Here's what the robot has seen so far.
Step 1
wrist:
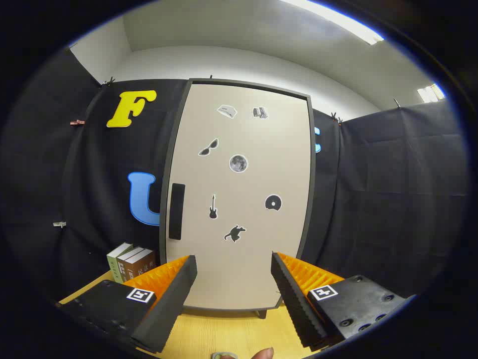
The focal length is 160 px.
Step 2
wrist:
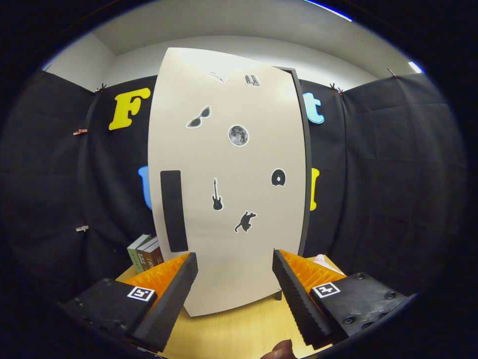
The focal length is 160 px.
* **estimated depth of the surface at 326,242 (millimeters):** 1029
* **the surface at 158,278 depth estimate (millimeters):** 87
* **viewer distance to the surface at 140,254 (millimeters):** 440
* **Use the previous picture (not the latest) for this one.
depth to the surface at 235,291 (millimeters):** 333
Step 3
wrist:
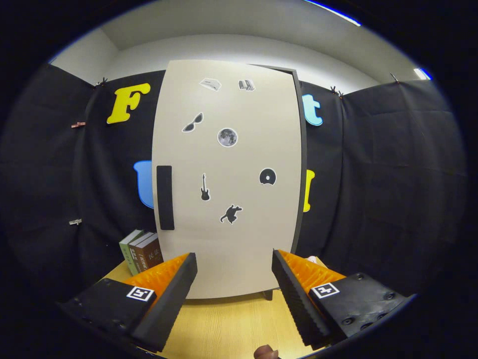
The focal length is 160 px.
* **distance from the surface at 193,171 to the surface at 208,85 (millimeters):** 206
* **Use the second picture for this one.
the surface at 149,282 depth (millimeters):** 80
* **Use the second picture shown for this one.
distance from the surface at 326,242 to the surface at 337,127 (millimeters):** 956
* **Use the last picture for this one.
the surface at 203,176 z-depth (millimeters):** 294
